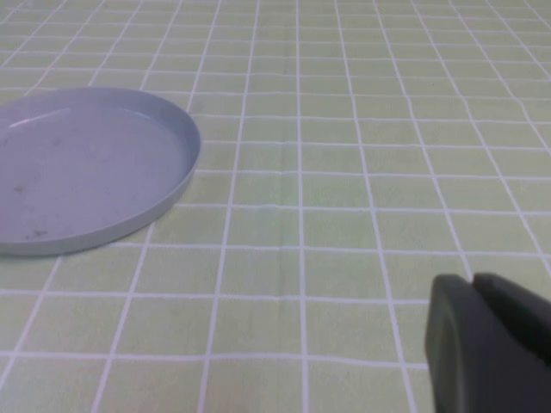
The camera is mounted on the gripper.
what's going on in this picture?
a round, flat plate sits on a pale tiled surface, with part of a dark gripper showing in the bottom right corner.
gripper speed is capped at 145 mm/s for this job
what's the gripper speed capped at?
145 mm/s
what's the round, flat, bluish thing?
a plate
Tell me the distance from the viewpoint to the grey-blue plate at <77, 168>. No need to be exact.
422mm.
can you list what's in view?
a plate, a tiled surface, part of a dark gripper
